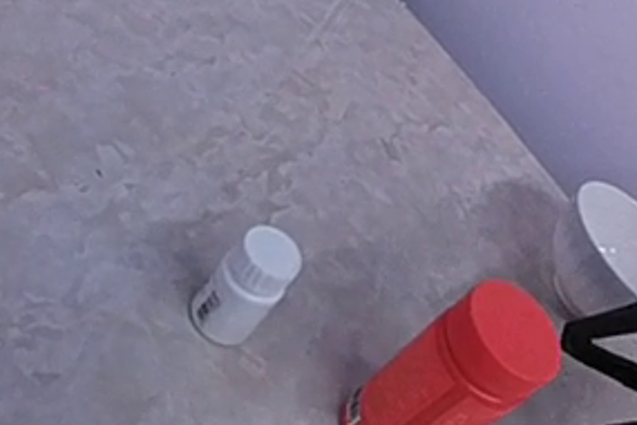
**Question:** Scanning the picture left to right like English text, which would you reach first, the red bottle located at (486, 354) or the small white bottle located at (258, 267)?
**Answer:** the small white bottle

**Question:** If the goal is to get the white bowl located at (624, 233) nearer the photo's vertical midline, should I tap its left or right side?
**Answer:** right

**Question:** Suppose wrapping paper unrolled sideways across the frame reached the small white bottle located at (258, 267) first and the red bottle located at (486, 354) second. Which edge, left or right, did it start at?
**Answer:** left

